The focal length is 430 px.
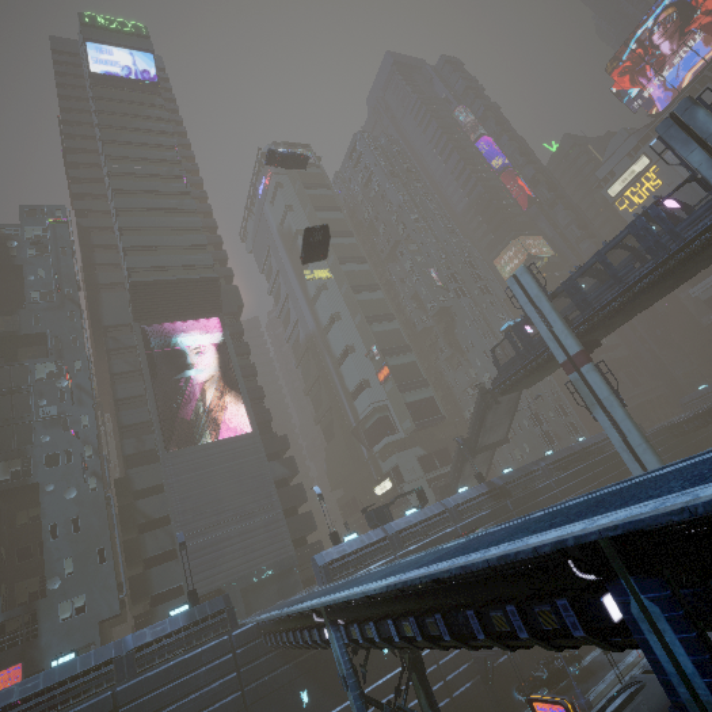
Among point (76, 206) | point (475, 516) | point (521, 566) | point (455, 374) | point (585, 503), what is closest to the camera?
point (521, 566)

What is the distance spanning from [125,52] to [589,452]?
263ft

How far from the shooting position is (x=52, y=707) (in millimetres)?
22867

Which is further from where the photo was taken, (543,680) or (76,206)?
(76,206)

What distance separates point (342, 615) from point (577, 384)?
24526 mm

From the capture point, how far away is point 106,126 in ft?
181

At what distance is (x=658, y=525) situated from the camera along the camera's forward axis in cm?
561

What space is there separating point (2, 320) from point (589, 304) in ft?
174

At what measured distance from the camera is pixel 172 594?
127ft

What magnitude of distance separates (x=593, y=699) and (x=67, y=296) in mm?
56636

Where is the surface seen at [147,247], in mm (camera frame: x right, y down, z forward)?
(-23160, -12143, 48053)

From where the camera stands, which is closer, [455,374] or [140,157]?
[140,157]

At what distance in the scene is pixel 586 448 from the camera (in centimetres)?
4602

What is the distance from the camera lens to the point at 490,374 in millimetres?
68899

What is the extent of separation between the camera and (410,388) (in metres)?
62.4

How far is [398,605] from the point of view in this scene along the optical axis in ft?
38.3

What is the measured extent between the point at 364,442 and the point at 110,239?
44012mm

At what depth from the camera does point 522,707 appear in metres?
30.5

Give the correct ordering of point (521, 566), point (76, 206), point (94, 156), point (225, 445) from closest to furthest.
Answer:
point (521, 566) → point (225, 445) → point (76, 206) → point (94, 156)

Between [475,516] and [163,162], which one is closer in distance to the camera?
[475,516]

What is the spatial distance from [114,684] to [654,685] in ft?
85.7

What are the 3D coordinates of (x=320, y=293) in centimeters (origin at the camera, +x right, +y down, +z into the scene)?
(-573, -1039, 7106)

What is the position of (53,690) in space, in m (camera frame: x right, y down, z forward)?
(-15.30, 16.91, 23.06)
